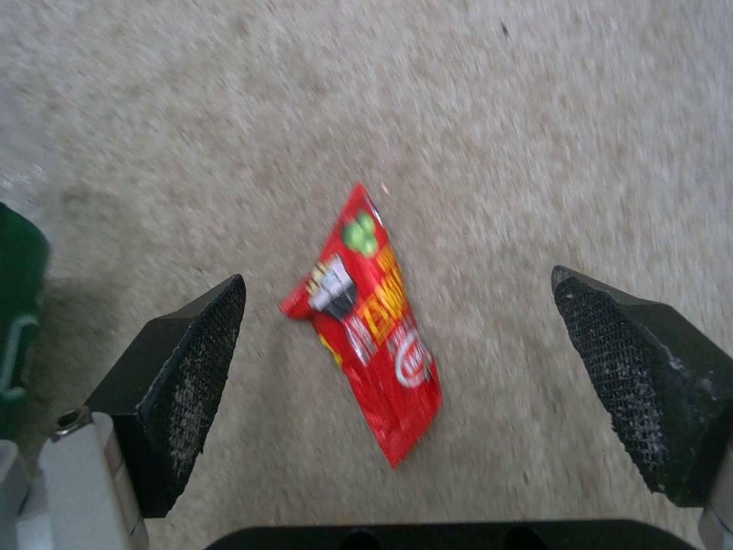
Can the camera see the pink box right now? nope
Camera distance of the red snack wrapper, in mm? Digits only. If something is missing from the image, reply "not visible". 139
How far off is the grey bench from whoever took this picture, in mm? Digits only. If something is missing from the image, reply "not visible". not visible
